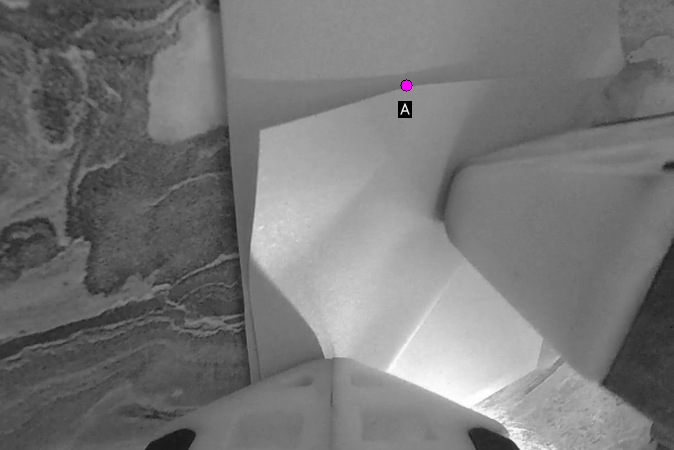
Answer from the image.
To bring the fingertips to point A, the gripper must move 14 millimeters right, 60 millimeters up and 12 millimeters forward.
